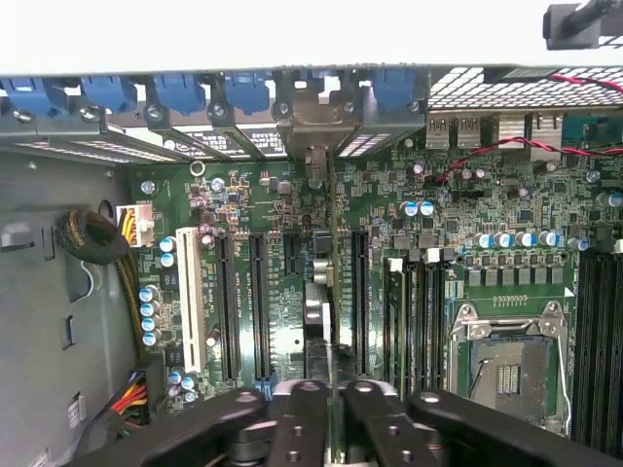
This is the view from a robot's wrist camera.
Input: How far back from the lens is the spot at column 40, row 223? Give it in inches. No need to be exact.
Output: 6 inches
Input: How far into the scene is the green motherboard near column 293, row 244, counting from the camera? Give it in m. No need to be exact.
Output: 0.23 metres
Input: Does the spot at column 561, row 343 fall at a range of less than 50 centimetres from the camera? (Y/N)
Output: Y
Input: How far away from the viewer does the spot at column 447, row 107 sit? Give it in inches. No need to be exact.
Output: 7 inches
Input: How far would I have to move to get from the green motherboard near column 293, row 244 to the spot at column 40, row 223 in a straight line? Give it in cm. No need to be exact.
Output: 13 centimetres
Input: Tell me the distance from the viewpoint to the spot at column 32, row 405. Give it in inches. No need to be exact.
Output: 6 inches
